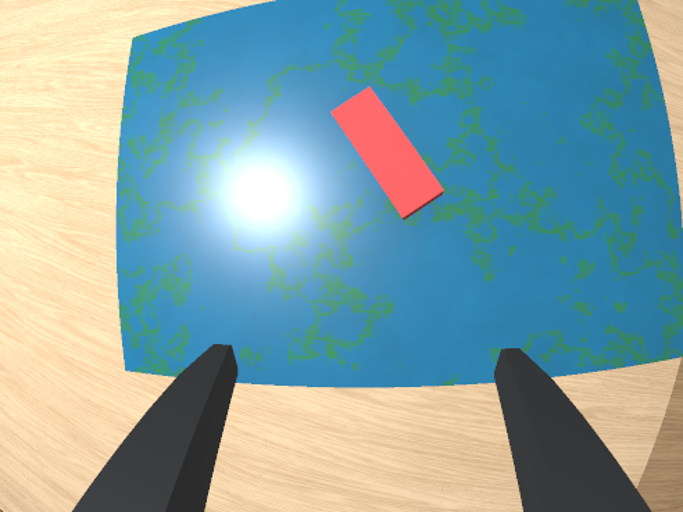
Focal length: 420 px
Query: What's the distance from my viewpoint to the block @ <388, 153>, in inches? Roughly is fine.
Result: It's roughly 14 inches from the lens.
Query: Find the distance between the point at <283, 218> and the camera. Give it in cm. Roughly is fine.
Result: Looks like 40 centimeters.
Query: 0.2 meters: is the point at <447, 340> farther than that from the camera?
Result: yep
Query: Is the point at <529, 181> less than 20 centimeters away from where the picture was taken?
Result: nope
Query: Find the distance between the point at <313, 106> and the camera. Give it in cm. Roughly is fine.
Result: That's 39 centimeters.
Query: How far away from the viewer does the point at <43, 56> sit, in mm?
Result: Around 475 millimeters.
